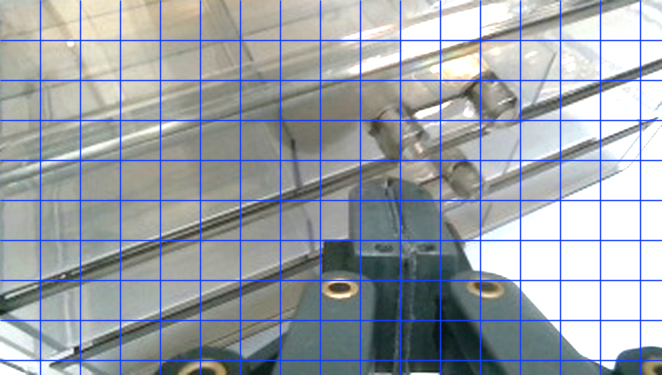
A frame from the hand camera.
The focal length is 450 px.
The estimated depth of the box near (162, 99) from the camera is 3.3 inches.
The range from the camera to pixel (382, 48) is 3.6 inches.
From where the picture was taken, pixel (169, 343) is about 5.5 inches away.
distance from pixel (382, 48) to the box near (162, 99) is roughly 1.7 inches
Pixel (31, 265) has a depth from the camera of 3.6 inches.
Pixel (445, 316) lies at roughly 2.9 inches from the camera.
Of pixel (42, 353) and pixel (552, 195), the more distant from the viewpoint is pixel (552, 195).
